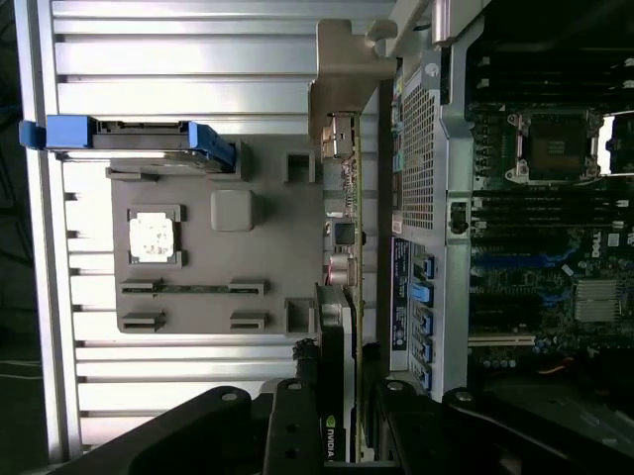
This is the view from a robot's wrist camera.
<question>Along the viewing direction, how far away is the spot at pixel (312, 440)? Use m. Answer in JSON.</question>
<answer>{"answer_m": 0.079}</answer>
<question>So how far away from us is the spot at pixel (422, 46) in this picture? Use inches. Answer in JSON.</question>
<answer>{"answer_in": 12.8}</answer>
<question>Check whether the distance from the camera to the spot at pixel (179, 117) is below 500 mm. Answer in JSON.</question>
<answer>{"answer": true}</answer>
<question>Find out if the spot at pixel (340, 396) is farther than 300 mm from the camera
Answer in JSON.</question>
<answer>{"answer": false}</answer>
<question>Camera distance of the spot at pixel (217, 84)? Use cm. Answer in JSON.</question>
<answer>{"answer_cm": 39.7}</answer>
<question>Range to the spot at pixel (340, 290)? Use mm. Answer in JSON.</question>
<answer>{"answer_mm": 150}</answer>
